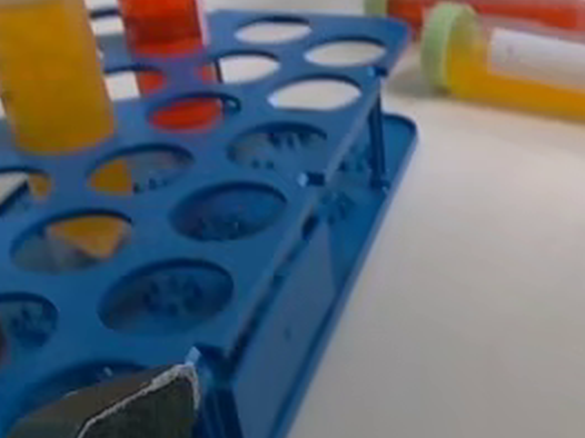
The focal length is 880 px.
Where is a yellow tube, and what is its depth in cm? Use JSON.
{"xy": [517, 67], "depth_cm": 34.8}
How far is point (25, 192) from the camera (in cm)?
24.2
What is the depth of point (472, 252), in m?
0.274
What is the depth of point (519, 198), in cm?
30.0
